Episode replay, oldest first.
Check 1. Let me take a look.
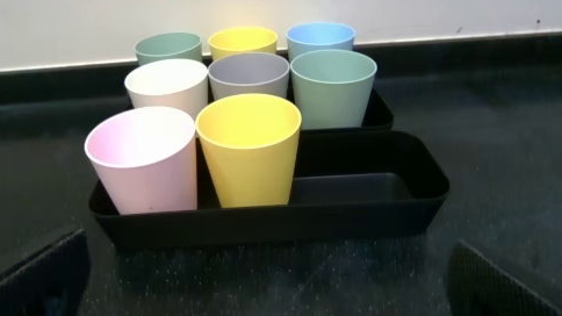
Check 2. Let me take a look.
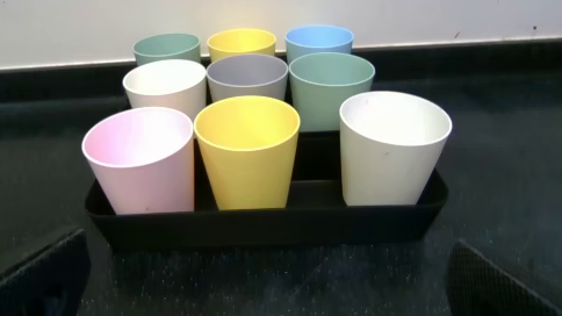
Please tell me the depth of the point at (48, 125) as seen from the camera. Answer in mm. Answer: About 444 millimetres
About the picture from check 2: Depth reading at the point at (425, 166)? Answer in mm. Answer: About 267 millimetres
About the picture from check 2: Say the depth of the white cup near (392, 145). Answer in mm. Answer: About 250 millimetres
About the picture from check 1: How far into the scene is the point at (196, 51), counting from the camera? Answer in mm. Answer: About 409 millimetres
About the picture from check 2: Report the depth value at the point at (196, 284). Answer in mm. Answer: About 266 millimetres
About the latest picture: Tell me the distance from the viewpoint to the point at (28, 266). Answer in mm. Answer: About 72 millimetres
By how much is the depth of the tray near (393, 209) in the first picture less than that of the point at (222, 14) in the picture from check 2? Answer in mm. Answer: 191 millimetres
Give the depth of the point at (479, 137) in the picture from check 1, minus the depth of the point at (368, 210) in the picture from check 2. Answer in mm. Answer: 139 millimetres
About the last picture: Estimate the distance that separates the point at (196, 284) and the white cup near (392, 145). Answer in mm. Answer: About 164 millimetres
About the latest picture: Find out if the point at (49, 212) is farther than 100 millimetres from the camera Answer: Yes
